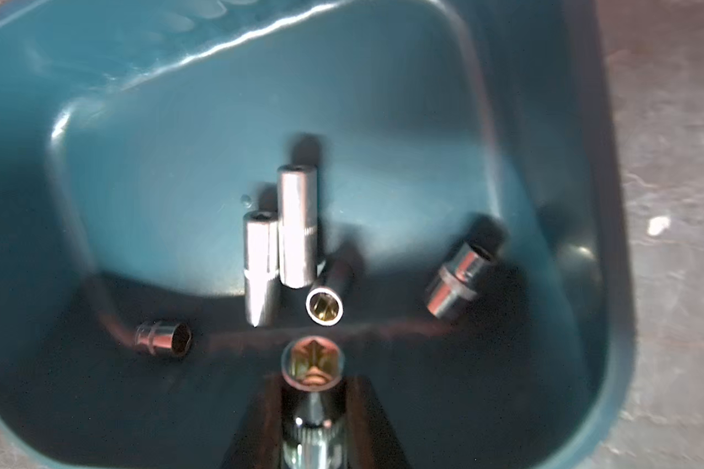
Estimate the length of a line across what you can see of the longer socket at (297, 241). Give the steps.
True span ≈ 5.0 cm
Opposite edges: (297, 165), (298, 288)
Span in the image = sqrt((298 - 297)^2 + (288 - 165)^2) = 123 px
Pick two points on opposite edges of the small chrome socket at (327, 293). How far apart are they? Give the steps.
True span ≈ 2.7 cm
Opposite edges: (320, 324), (337, 259)
Span in the image = sqrt((337 - 320)^2 + (324 - 259)^2) = 67 px
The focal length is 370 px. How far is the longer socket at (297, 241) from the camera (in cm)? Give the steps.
Distance = focal length * true span / span in the image = 370 * 5.0 / 123 = 15.0 cm
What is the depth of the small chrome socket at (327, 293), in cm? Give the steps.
Distance = focal length * true span / span in the image = 370 * 2.7 / 67 = 14.9 cm
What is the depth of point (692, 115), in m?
0.125
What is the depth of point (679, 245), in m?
0.133
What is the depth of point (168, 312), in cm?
20.5
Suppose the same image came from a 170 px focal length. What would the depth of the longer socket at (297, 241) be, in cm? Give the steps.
Distance = focal length * true span / span in the image = 170 * 5.0 / 123 = 6.9 cm
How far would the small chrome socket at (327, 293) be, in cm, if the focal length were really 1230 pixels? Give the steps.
Distance = focal length * true span / span in the image = 1230 * 2.7 / 67 = 49.6 cm
